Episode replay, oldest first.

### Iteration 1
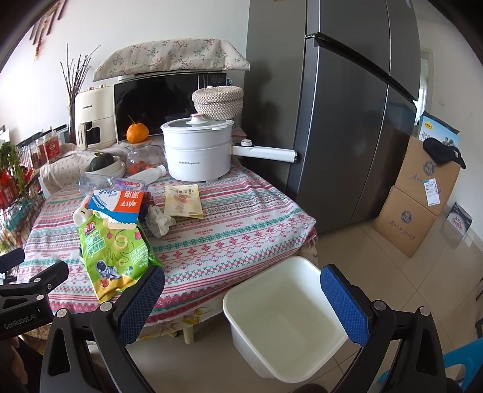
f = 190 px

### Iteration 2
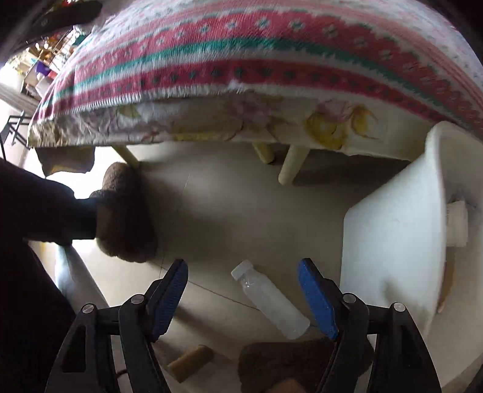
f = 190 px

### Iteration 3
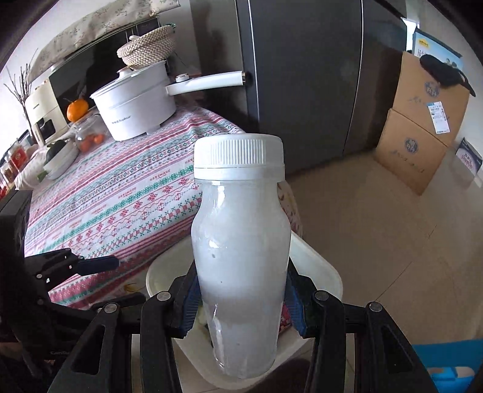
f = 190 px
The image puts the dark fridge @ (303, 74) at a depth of forty-two centimetres.
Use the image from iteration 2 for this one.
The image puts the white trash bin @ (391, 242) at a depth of twelve centimetres.
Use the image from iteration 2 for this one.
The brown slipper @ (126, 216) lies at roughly thirty-four centimetres from the camera.
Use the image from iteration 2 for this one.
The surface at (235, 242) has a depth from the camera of thirty-four centimetres.
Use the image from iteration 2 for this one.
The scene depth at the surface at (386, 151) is thirteen centimetres.
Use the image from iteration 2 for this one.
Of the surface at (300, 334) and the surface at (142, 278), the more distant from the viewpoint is the surface at (142, 278).
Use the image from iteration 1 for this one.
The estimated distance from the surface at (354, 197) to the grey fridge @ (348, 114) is forty-one centimetres.
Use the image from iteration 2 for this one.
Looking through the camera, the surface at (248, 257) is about thirty-three centimetres away.
